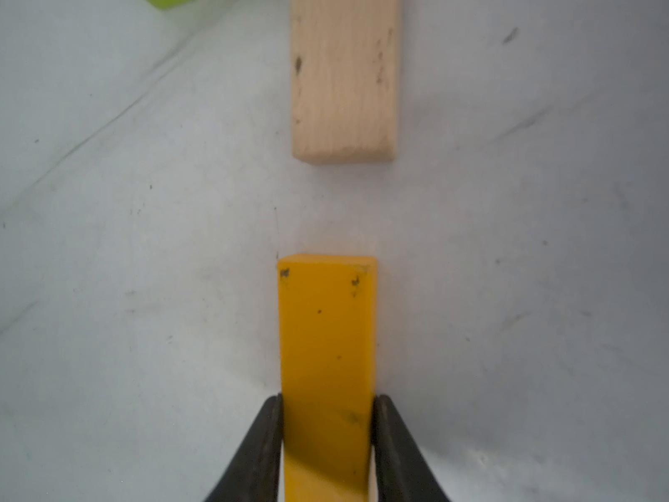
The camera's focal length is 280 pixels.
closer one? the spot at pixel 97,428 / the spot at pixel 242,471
the spot at pixel 242,471

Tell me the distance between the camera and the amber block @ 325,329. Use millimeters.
about 80 mm

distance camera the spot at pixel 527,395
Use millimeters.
about 83 mm

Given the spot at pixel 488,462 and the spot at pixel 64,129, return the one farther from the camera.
the spot at pixel 64,129

